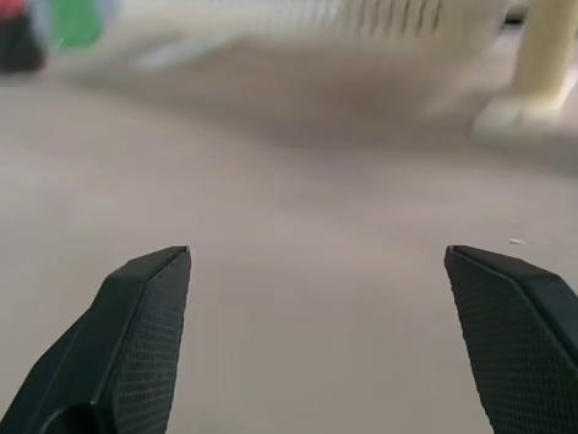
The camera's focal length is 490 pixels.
Quick one: depth of the basket seen at (372, 4)? Answer: About 31.0 centimeters.
Tell me the distance from the camera to point (551, 396). Answer: It's roughly 6.6 centimeters from the lens.
Report the depth value at point (385, 3). Answer: Close to 30.6 centimeters.
For my depth test, please say which of point (399, 4) and point (121, 351) is the farther object. Answer: That would be point (399, 4).
How far away from the viewer does point (547, 341) sit? Answer: 6.6 centimeters.
